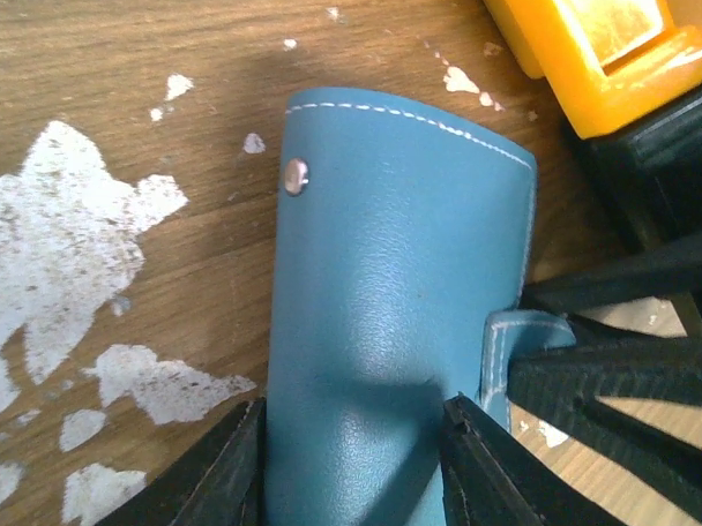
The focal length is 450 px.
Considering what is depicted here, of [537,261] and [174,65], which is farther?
[537,261]

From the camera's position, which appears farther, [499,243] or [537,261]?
[537,261]

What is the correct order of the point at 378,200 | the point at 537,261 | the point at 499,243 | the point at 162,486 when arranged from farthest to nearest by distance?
the point at 537,261
the point at 499,243
the point at 378,200
the point at 162,486

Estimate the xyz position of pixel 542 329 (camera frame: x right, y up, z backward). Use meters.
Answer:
(0.051, -0.018, -0.121)

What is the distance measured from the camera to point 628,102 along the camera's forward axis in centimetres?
10.9

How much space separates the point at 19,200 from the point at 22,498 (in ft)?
0.164

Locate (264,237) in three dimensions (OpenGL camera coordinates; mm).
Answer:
(-19, 6, -98)

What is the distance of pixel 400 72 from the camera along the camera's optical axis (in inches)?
4.64

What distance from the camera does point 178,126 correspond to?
0.287ft

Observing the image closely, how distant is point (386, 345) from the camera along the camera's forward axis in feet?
0.280

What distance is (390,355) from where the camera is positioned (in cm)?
8.6

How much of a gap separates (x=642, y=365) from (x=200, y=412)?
0.309 feet

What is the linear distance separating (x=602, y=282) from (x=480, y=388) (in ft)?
0.170

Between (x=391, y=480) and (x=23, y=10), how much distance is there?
105mm

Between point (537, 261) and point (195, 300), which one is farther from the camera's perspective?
point (537, 261)

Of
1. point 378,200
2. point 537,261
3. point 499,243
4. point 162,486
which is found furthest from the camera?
point 537,261

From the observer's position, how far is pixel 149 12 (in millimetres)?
84

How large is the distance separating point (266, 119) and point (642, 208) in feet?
0.349

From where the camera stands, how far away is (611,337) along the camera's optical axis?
139mm

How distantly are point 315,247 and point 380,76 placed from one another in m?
0.056

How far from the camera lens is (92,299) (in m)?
0.080

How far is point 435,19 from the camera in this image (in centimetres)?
12.5

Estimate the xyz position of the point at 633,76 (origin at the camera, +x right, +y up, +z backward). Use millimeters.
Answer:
(66, 44, -106)
